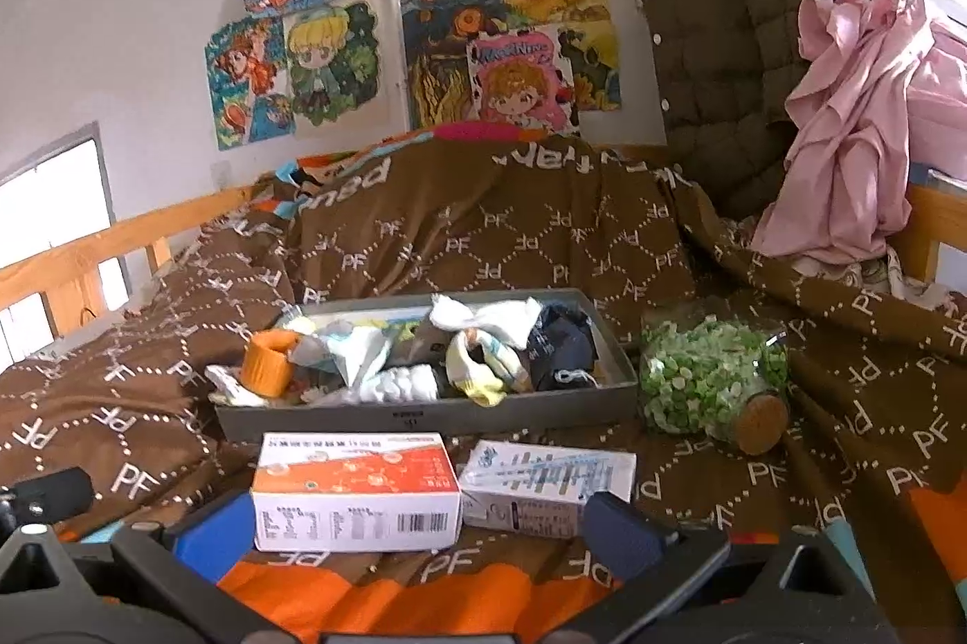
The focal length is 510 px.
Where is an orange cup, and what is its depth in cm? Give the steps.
Position in the image: (269, 363)
Opposite edges: (243, 356), (293, 368)
Size in pixels = √((293 − 243)² + (368 − 356)²) = 51 px
Real size ≈ 4.5 cm
Depth = focal length × real size ÷ size in pixels = 510 × 4.5 ÷ 51 = 45.0 cm
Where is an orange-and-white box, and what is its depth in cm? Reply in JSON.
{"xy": [354, 490], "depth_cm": 29.9}
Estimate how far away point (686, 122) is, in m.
0.78
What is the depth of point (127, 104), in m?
1.27
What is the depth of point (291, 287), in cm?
72.5
